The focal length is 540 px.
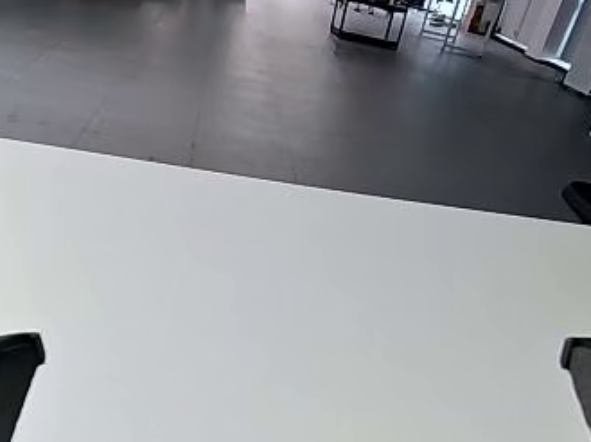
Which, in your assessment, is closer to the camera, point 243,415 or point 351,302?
point 243,415

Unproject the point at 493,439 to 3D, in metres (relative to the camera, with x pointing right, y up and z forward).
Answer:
(0.104, -0.114, 0.269)

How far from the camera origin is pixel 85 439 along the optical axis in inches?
8.87

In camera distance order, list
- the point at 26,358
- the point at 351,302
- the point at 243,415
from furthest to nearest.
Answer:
the point at 351,302, the point at 243,415, the point at 26,358

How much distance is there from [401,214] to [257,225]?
15.6 centimetres

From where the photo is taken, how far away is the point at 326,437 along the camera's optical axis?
0.250m

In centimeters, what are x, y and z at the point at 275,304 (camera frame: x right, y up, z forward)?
(-1.3, -5.4, 34.7)

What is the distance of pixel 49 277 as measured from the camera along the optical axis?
0.329 meters

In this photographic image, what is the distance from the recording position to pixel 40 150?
49.6 cm

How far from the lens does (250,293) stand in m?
0.353

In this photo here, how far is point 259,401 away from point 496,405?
13.7cm

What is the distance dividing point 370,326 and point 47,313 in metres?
0.191

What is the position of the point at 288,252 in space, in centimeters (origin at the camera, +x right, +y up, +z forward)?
(-0.5, -2.4, 41.4)

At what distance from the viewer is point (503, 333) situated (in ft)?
1.211

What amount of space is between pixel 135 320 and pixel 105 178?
0.653 feet

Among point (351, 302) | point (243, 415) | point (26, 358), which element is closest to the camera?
point (26, 358)

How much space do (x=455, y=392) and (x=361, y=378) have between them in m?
0.055

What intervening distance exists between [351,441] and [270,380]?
55 millimetres

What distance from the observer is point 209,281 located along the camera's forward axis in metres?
0.360

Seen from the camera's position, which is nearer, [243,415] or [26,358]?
[26,358]

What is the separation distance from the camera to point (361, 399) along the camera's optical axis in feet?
0.917

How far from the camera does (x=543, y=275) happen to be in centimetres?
46.8
